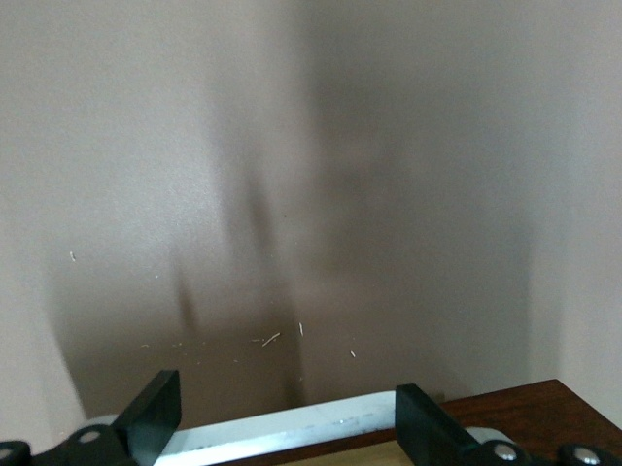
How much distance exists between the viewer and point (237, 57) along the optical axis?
0.236m

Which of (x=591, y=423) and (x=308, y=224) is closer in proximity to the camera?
(x=591, y=423)

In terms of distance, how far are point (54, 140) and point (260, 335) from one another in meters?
0.190

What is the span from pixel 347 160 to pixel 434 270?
10.8 centimetres

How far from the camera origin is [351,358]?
298 millimetres

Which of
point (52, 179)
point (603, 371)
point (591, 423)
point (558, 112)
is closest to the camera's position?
point (591, 423)

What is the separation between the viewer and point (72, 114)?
0.767ft

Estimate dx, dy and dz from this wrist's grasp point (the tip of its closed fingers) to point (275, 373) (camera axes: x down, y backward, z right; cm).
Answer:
(4.4, -13.0, -2.0)

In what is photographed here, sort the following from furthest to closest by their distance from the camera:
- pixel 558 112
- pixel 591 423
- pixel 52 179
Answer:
pixel 558 112 → pixel 52 179 → pixel 591 423

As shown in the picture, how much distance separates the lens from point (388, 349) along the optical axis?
0.982 ft

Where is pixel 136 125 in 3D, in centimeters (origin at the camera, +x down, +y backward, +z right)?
(-7.1, -23.9, -11.4)

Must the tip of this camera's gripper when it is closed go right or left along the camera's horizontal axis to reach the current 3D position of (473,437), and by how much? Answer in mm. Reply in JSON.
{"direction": "right", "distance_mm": 53}

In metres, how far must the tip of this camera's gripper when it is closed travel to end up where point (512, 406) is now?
0.116

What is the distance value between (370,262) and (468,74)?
0.146m

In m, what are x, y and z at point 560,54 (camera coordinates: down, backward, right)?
(-0.126, -0.257, 0.169)

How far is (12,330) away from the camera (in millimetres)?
263

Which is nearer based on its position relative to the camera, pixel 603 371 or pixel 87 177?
pixel 87 177

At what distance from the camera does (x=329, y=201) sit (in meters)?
0.265

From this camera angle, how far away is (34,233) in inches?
9.80

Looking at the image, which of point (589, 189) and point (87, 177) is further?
point (589, 189)

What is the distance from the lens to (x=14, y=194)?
0.242 m

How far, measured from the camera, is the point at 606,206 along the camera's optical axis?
0.288m

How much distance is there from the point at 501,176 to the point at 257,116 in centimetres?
18.0

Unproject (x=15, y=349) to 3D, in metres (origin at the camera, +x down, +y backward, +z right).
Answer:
(0.081, -0.267, -0.214)

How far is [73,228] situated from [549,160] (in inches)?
13.36

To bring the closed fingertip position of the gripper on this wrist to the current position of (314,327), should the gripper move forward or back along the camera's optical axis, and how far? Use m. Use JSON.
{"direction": "forward", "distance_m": 0.124}

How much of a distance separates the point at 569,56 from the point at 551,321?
20.3cm
